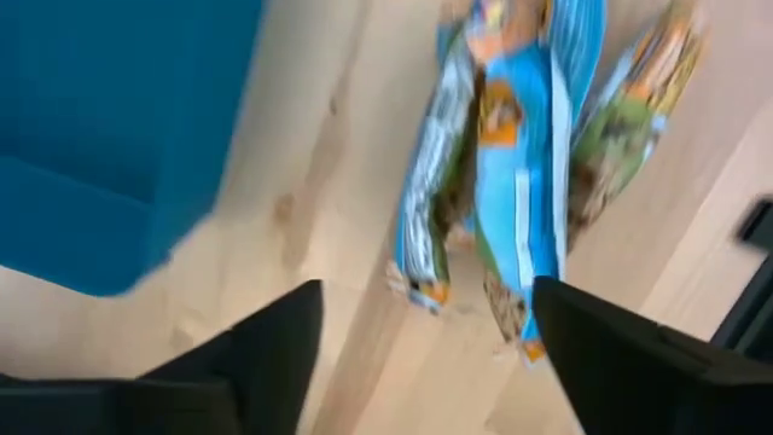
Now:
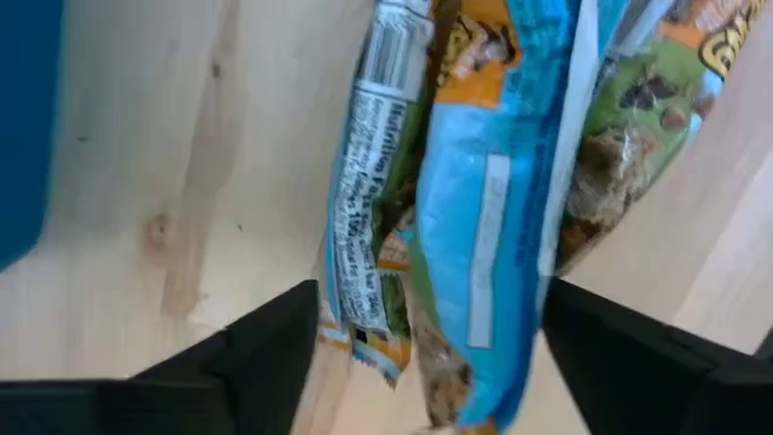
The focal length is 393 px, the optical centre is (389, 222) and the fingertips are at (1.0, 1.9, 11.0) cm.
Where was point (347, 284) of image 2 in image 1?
[411, 249]
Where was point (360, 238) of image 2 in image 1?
[421, 216]
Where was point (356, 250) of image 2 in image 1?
[418, 224]
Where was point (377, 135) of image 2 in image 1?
[436, 151]
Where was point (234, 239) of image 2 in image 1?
[334, 215]
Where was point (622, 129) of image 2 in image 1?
[602, 154]
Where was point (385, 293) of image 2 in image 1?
[434, 252]
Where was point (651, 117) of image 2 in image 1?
[619, 146]
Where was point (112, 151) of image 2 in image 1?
[262, 153]
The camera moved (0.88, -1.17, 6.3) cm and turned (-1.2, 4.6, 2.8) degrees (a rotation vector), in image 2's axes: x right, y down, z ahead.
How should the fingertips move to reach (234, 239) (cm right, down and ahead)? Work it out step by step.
Match in image 1: (334, 215)
Lens distortion: small
Without the rotation = (334, 215) rotated by (1.2, -4.6, -2.8) degrees = (301, 210)
Shift in x = 301 - 234 = 67 px
Pixels from centre = 301 - 389 = -88 px
Depth = (focal length × move right - pixels from centre × move ahead) / shift = (393 × 0.88 - (-88) × 6.3) / 67 = (345.84 - (-554.4)) / 67 = 900.24 / 67 = 13.4 cm
Right of the camera = (x - centre x) × depth / focal length = (234 - 389) × 13.4 / 393 = -5.3 cm
Down from the camera = (y - centre y) × depth / focal length = (239 - 222) × 13.4 / 393 = 0.6 cm
Offset = (right, down, depth) - fingertips = (-5.3, 0.6, 13.4) - (1.0, 1.9, 11.0) = (-6.3, -1.3, 2.4) cm
Is that point where the fingertips would close? no
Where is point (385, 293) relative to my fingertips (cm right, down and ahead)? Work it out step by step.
Match in image 1: (434, 252)
Lens distortion: small
Without the rotation = (434, 252) rotated by (1.2, -4.6, -2.8) degrees = (403, 242)
Shift in y = 242 - 293 = -51 px
Pixels from centre = 242 - 222 = 20 px
Depth = (focal length × move down - pixels from centre × move ahead) / shift = (393 × (-1.17) - 20 × 6.3) / (-51) = (-459.81 - 126) / (-51) = -585.81 / (-51) = 11.5 cm
Right of the camera = (x - centre x) × depth / focal length = (385 - 389) × 11.5 / 393 = -0.1 cm
Down from the camera = (y - centre y) × depth / focal length = (293 - 222) × 11.5 / 393 = 2.1 cm
Offset = (right, down, depth) - fingertips = (-0.1, 2.1, 11.5) - (1.0, 1.9, 11.0) = (-1.1, 0.2, 0.5) cm
Is that point where the fingertips would close? yes
